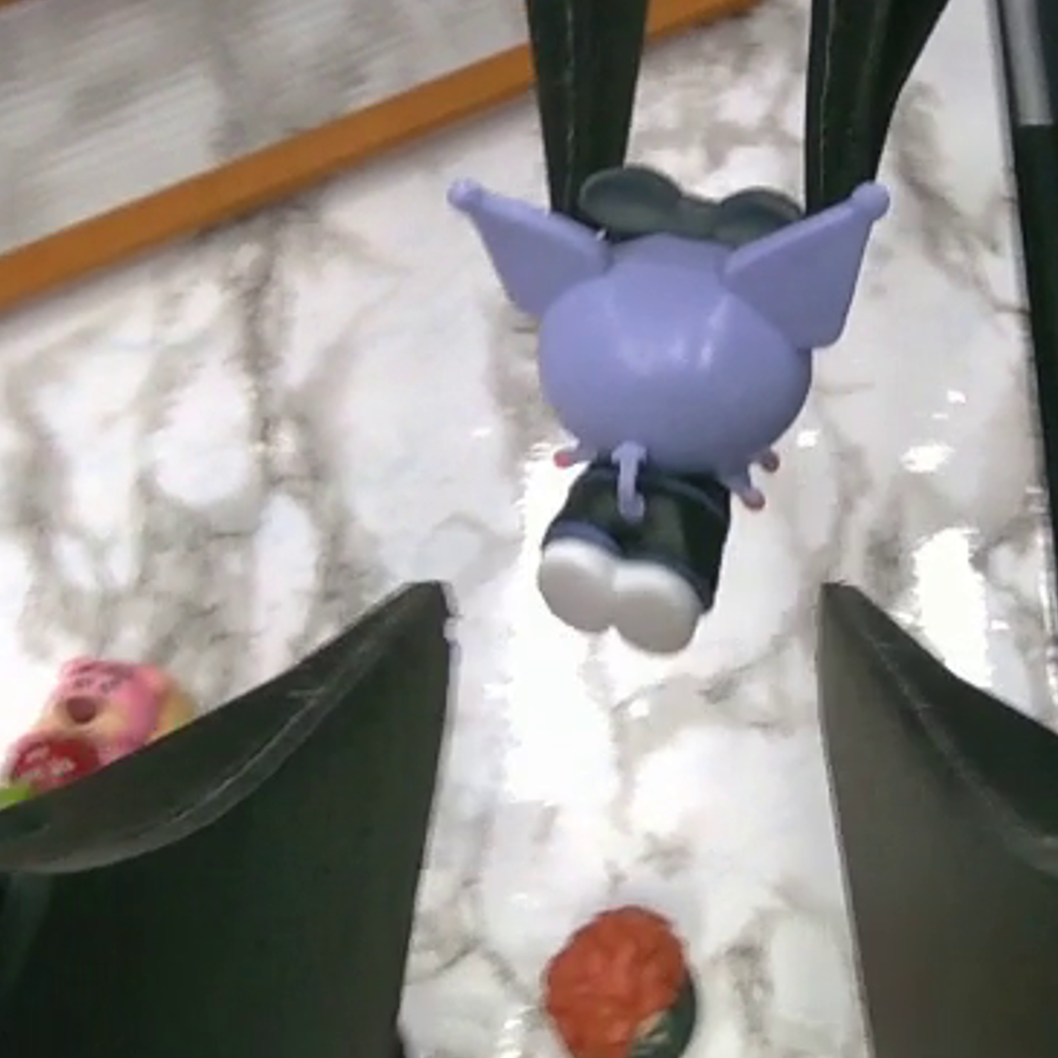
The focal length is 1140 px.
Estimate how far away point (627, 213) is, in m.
0.143
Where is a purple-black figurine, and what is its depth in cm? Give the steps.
Location: (688, 308)
Edge pixels: (640, 646), (670, 180)
Size in the image = sqrt((670 - 640)^2 + (646 - 180)^2) = 467 px
Real size ≈ 5.9 cm
Distance = focal length * real size / size in the image = 1140 * 5.9 / 467 = 14.4 cm
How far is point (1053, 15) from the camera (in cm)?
52.9
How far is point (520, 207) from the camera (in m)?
0.139
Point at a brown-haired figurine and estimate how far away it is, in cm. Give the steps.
Location: (618, 981)
Edge pixels: (556, 1031), (686, 966)
Size in the image = sqrt((686 - 556)^2 + (1031 - 966)^2) = 145 px
Real size ≈ 4.1 cm
Distance = focal length * real size / size in the image = 1140 * 4.1 / 145 = 32.2 cm
